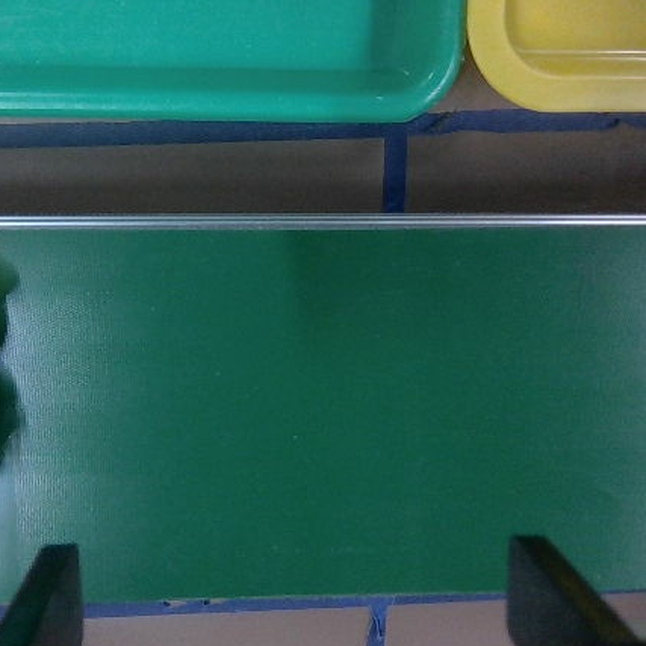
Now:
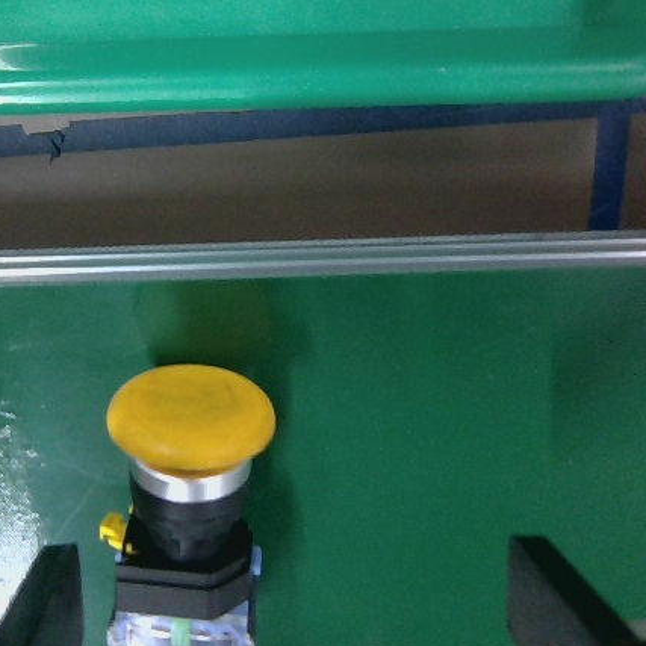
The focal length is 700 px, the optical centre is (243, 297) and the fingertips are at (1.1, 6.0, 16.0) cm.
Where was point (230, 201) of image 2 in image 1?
[112, 190]
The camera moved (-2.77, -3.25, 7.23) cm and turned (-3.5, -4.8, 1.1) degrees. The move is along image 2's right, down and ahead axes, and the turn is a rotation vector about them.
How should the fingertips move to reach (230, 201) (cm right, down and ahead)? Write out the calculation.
Match in image 1: (112, 190)
Lens distortion: small
Without the rotation = (112, 190) rotated by (3.5, 4.8, -1.1) degrees = (168, 149)
Parallax in x = 168 - 230 = -62 px
Pixels from centre = 168 - 243 = -75 px
Depth = (focal length · move right - pixels from centre · move ahead) / parallax = (700 · (-2.77) - (-75) · 7.23) / (-62) = (-1939 - (-542.25)) / (-62) = -1396.75 / (-62) = 22.5 cm
Right of the camera = (x - centre x) · depth / focal length = (230 - 243) · 22.5 / 700 = -0.4 cm
Down from the camera = (y - centre y) · depth / focal length = (201 - 297) · 22.5 / 700 = -3.1 cm
Offset = (right, down, depth) - fingertips = (-0.4, -3.1, 22.5) - (1.1, 6.0, 16.0) = (-1.5, -9.1, 6.5) cm
Would the fingertips close on that exact spot? no
